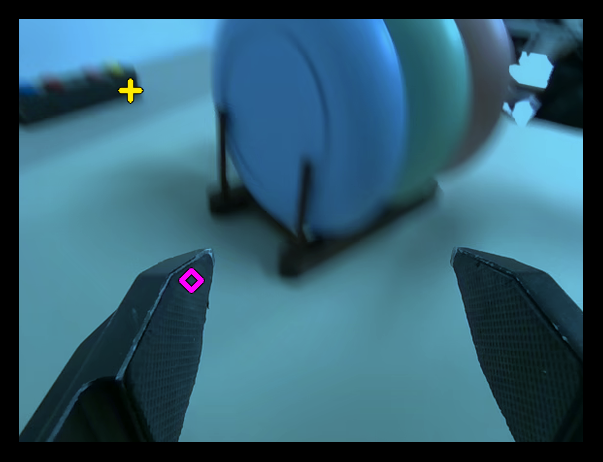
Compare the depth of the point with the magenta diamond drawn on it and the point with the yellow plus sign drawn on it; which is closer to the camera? point with the magenta diamond drawn on it
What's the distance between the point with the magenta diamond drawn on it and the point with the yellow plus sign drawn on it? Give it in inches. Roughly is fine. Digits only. 23
